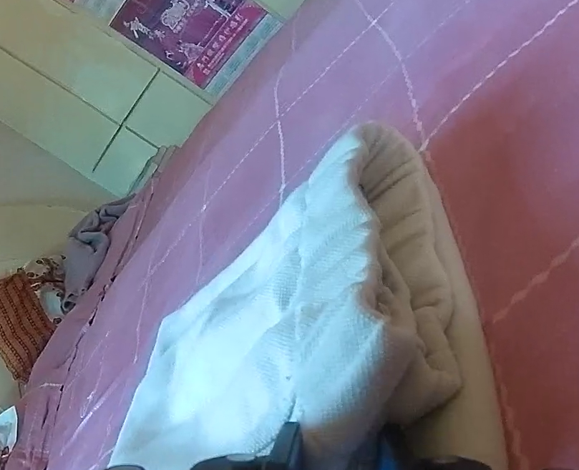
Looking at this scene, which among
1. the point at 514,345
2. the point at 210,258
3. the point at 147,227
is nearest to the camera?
the point at 514,345

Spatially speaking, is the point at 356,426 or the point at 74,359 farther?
the point at 74,359

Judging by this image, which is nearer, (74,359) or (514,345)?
(514,345)

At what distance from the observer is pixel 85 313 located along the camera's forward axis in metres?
1.19

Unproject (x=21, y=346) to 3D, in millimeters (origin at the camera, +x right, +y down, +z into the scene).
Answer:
(-733, 275, 1306)

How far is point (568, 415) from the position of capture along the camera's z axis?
0.13 m

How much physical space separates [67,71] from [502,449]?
224.9cm

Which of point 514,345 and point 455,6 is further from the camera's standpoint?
point 455,6

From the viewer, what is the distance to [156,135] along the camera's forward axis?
219.7cm

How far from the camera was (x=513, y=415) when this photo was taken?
146 millimetres

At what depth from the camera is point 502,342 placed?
0.550 feet

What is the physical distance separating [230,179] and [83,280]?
0.93m

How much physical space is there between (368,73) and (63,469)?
71.5cm

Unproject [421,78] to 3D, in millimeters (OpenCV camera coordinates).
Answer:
(91, -114, 365)

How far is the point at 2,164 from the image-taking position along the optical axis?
1959 millimetres

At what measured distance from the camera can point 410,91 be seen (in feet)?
1.21

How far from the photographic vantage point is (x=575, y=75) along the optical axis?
0.22 metres

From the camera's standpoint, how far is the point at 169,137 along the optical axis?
219.9 cm

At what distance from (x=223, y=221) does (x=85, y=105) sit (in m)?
1.78

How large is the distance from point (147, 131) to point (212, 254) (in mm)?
1758

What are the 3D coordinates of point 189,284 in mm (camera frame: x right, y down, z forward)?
(-111, 52, 584)

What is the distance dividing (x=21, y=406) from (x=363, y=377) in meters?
1.13

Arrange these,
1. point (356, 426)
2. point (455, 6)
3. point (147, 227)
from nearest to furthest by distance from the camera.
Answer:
point (356, 426) → point (455, 6) → point (147, 227)
